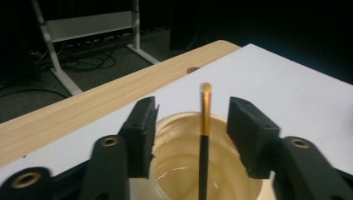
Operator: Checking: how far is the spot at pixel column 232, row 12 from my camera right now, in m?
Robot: about 1.135 m
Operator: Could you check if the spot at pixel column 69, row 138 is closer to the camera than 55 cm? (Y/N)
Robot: Y
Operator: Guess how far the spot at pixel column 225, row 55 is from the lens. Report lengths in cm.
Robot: about 53.2 cm
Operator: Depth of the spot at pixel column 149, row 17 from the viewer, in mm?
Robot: about 2256 mm
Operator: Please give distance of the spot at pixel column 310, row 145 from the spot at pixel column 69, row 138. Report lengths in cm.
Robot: about 26.4 cm
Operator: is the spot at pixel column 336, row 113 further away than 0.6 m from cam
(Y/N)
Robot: N
